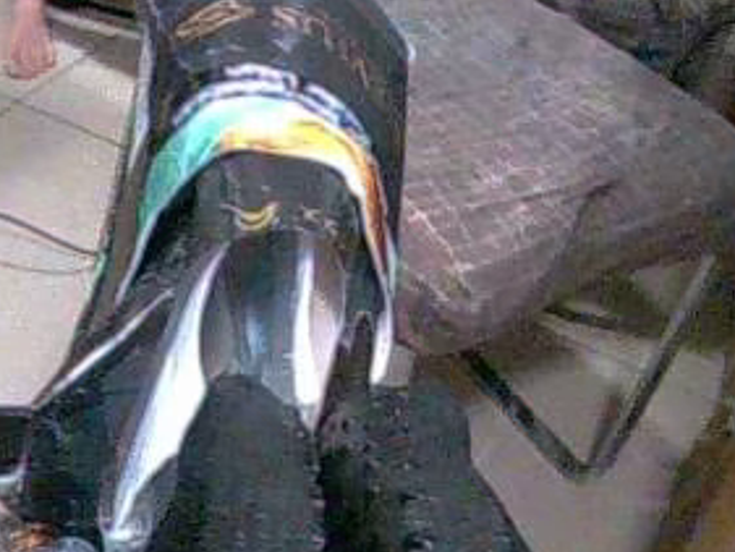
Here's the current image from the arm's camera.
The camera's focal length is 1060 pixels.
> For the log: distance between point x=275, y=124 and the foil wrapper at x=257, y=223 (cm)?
1.9 centimetres
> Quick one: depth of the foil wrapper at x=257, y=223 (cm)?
11.5 centimetres
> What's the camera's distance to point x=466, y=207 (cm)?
72.2 centimetres
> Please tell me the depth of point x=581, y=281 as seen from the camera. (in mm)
776 millimetres
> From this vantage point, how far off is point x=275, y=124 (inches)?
5.1 inches
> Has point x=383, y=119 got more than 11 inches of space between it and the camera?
no
